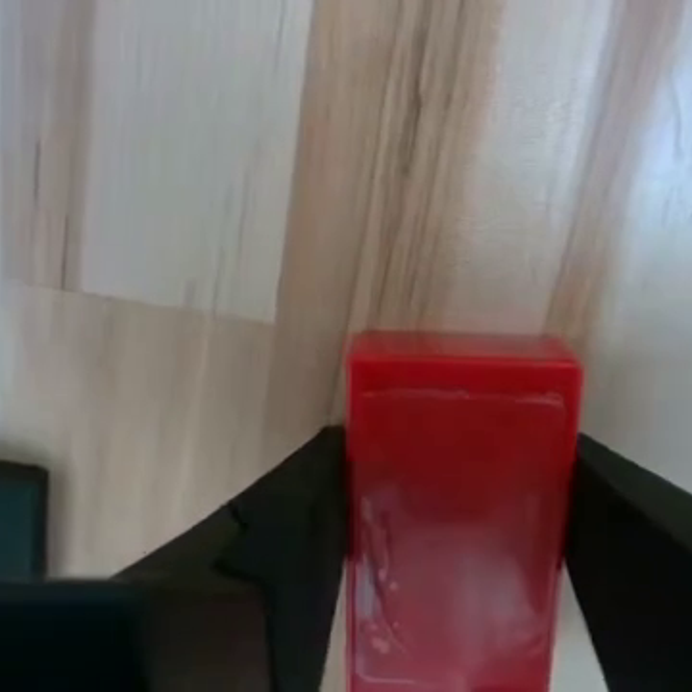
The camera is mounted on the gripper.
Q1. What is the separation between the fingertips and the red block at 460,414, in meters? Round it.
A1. About 0.03 m.

